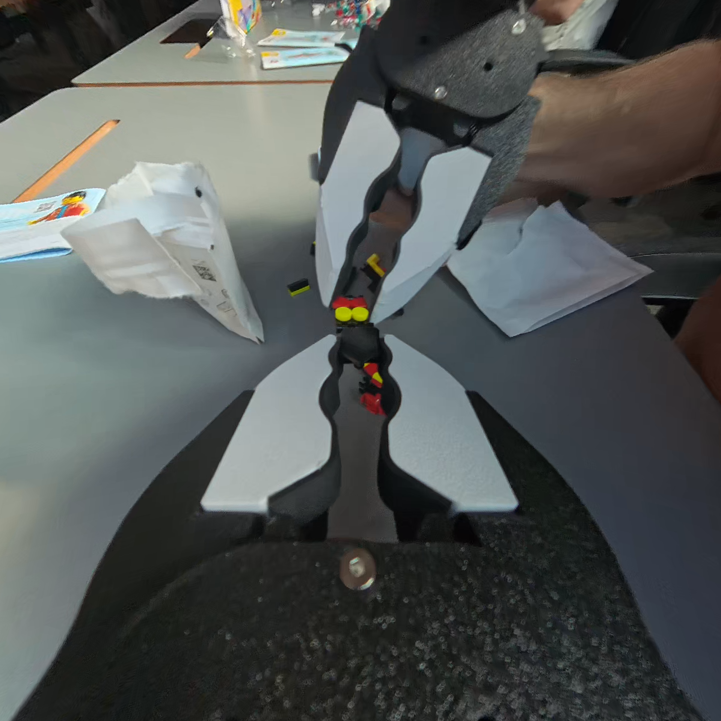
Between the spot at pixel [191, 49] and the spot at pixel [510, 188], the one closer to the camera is the spot at pixel [510, 188].
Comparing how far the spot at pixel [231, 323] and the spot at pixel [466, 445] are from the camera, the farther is the spot at pixel [231, 323].
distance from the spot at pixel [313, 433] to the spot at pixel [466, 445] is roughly 0.04 m
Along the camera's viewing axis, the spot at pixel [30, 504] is 0.16 m out.
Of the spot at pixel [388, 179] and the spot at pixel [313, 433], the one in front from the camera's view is the spot at pixel [313, 433].
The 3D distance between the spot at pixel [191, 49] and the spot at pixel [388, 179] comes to 0.88 m.
